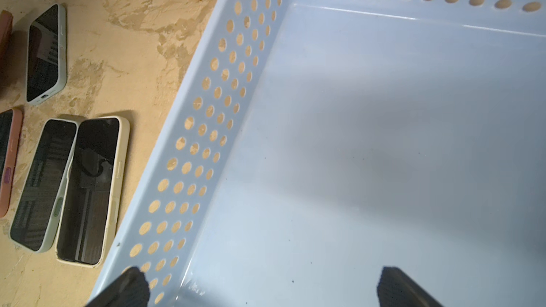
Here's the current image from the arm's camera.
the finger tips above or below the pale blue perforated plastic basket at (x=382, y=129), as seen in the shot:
below
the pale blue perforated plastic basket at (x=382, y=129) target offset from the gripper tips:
9.2 cm right, 1.1 cm up, 11.5 cm forward
